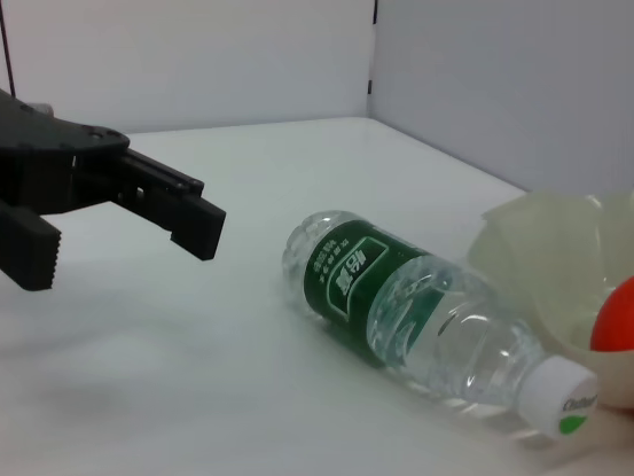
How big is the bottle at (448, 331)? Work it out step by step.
True span ≈ 18.2 cm
Opposite edges: (285, 250), (594, 404)
Span in pixels = √((594 - 285)² + (404 - 250)²) = 345 px
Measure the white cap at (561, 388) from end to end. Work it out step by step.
True span ≈ 3.2 cm
Opposite edges: (535, 428), (578, 364)
Span in pixels = √((578 - 535)² + (428 - 364)²) = 77 px
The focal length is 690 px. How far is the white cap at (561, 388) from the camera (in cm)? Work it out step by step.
Depth = focal length · true span / span in pixels = 690 · 3.2 / 77 = 28.7 cm
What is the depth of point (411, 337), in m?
0.327
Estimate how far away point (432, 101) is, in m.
0.723
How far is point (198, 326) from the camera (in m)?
0.399
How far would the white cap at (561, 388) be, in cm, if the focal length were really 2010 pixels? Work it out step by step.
Depth = focal length · true span / span in pixels = 2010 · 3.2 / 77 = 83.5 cm
